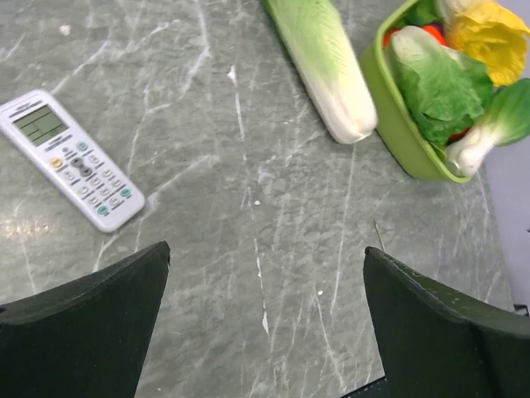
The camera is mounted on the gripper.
From the viewpoint of someone looking back toward the camera, is the white remote control on their right or left? Answer: Right.
Sorting detections by x ascending, would the green bowl at <418, 159> come before or after an object sitting exactly at the image centre? Answer: After.
